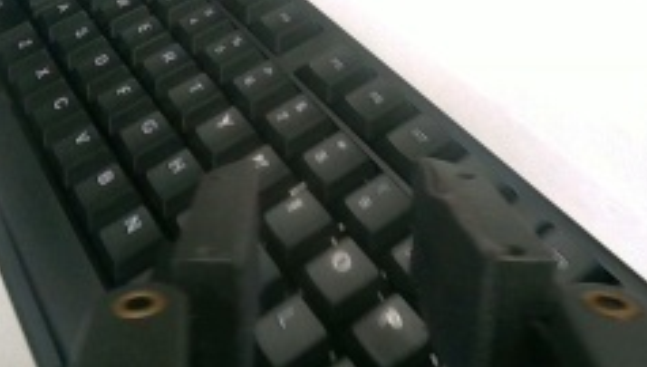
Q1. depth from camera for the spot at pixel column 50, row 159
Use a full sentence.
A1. The estimated depth of the spot at pixel column 50, row 159 from the camera is 177 mm.

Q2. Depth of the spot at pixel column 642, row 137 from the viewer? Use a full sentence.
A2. The distance between the camera and the spot at pixel column 642, row 137 comes out to 190 mm.

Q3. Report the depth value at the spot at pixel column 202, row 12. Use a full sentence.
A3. The spot at pixel column 202, row 12 lies at roughly 203 mm from the camera.

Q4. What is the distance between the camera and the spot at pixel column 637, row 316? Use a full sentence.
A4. From the viewpoint of this photo, the spot at pixel column 637, row 316 is 67 mm away.

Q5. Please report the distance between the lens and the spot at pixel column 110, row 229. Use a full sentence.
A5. The spot at pixel column 110, row 229 appears at a camera distance of 155 mm.

